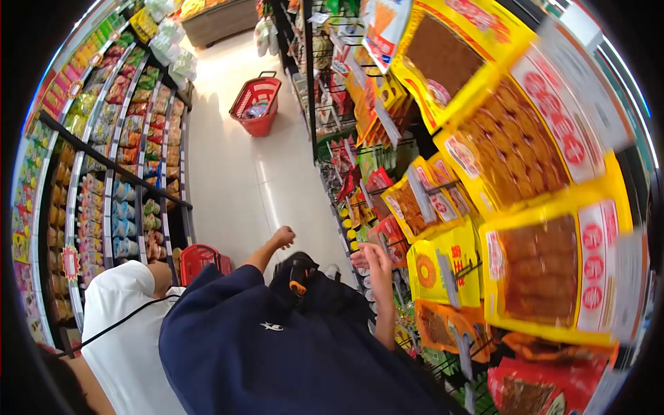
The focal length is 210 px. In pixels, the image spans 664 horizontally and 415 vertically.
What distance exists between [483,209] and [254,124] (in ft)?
5.21

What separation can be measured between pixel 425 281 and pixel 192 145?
7.017 feet

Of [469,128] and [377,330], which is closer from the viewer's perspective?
[469,128]

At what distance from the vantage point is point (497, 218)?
0.26 meters

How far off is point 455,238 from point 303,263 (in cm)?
46.0

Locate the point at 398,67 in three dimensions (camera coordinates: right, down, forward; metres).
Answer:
(0.110, -0.285, 0.309)

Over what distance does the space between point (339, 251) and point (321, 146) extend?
77.2 centimetres

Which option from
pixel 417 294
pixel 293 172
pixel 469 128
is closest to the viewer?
pixel 469 128

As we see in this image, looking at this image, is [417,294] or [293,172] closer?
[417,294]

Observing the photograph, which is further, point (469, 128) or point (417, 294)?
point (417, 294)

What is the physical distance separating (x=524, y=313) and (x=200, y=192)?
199.3cm

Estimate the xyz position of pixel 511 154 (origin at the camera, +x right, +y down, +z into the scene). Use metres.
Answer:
(0.224, -0.087, 0.198)

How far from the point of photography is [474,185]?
11.18 inches

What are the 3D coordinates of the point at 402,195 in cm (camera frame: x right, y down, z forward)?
(16.8, -6.8, 53.9)

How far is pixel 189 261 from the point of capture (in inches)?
46.28

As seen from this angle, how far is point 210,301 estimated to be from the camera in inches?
7.73

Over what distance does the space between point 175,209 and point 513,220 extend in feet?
6.25

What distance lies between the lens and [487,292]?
0.28 meters

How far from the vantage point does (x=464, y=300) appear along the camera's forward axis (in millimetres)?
370

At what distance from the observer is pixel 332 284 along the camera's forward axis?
2.188 ft

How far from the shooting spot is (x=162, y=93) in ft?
3.84

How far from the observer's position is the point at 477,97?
19.9 cm

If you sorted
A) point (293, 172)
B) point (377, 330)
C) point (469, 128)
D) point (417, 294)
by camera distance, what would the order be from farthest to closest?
point (293, 172), point (417, 294), point (377, 330), point (469, 128)
